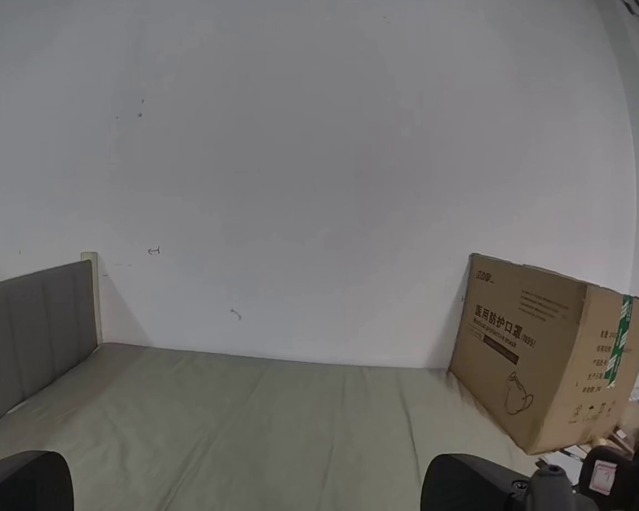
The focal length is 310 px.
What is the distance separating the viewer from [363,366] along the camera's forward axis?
1.198m

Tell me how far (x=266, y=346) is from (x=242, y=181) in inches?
24.90

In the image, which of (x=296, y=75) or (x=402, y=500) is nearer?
(x=402, y=500)

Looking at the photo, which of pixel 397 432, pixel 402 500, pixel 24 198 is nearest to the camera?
pixel 402 500

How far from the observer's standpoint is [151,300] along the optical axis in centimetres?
109.8

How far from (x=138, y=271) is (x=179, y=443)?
0.744m

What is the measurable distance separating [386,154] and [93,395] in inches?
50.45

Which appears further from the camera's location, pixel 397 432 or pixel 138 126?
pixel 138 126

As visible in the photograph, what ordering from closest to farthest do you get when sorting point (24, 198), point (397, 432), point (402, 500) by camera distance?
1. point (402, 500)
2. point (397, 432)
3. point (24, 198)

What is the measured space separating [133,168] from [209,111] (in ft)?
1.189

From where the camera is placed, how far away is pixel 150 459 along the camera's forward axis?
19.70 inches

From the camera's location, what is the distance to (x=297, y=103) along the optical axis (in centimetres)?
109.7

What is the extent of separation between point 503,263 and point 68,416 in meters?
1.444

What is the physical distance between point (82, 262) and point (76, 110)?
2.238 feet

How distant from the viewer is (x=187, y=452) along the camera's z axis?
55.8 cm

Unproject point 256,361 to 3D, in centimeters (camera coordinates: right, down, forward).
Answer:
(-23.1, 39.6, 111.4)

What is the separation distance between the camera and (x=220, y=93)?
105.7cm

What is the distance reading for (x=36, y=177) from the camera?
3.195ft

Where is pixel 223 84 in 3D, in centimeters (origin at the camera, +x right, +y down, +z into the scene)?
(-32.6, -66.4, 105.5)

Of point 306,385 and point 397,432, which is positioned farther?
point 306,385

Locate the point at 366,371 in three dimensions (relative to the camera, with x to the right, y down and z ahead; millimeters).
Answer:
(192, 437, 1155)

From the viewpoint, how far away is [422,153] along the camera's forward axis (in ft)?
3.837

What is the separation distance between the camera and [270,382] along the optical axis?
0.969 m
